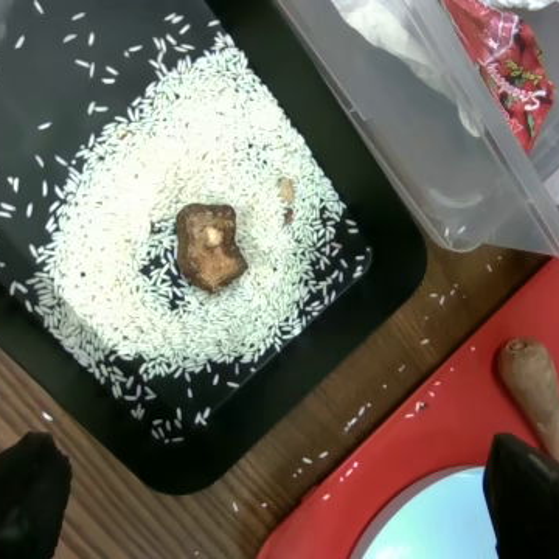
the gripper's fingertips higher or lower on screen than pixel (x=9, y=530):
higher
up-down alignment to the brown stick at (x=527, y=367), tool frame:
down 11.8 cm
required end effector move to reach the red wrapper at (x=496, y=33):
right 12.1 cm; up 7.4 cm; forward 23.8 cm
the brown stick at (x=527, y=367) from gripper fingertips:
27.7 cm
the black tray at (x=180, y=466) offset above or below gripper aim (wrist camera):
down 12.9 cm
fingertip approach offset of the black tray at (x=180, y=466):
12.1 cm
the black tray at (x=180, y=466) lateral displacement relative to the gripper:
left 4.9 cm
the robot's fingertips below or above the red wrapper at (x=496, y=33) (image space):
below
